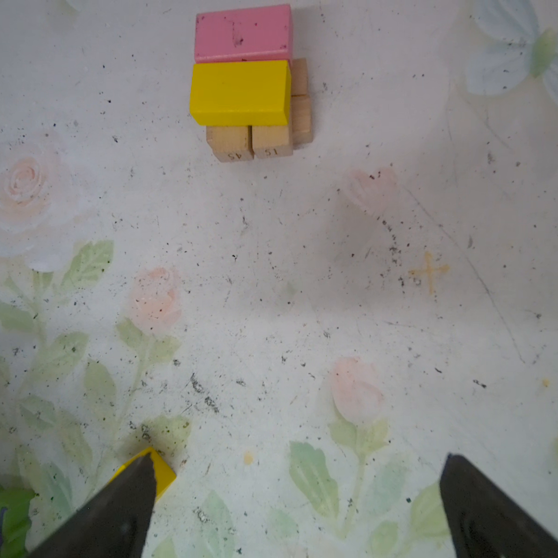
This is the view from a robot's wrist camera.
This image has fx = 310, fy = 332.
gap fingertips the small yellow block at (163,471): 6.8in
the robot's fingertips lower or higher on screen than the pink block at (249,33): lower
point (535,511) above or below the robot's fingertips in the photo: below
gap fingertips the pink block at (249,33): 8.7in
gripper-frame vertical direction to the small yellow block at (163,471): down
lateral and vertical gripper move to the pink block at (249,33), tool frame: left by 1.0in, up by 5.3in
